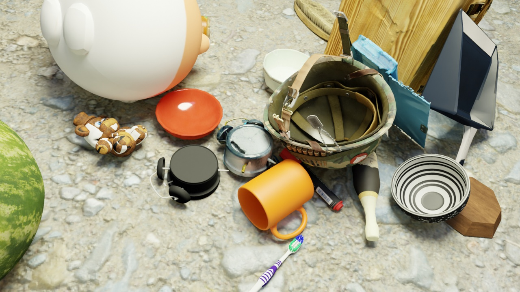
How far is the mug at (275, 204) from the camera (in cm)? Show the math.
Edges: (246, 216), (310, 177)
Real span ≈ 12.0 cm
Span in the image = √((310 − 246)² + (216 − 177)²) = 75 px
Focal length ≈ 370 px
Depth = focal length × real span / span in the image = 370 × 12.0 / 75 = 59.2 cm
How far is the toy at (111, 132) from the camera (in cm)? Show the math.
Edges: (73, 120), (145, 138)
Real span ≈ 12.6 cm
Span in the image = √((145 − 73)² + (138 − 120)²) = 74 px
Depth = focal length × real span / span in the image = 370 × 12.6 / 74 = 63.0 cm
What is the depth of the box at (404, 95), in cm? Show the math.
Edges: (353, 42), (426, 135)
Real span ≈ 21.8 cm
Span in the image = √((426 − 353)² + (135 − 42)²) = 118 px
Depth = focal length × real span / span in the image = 370 × 21.8 / 118 = 68.4 cm
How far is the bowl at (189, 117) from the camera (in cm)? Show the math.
Edges: (155, 112), (222, 112)
Real span ≈ 12.7 cm
Span in the image = 222 − 155 = 67 px
Depth = focal length × real span / span in the image = 370 × 12.7 / 67 = 70.1 cm
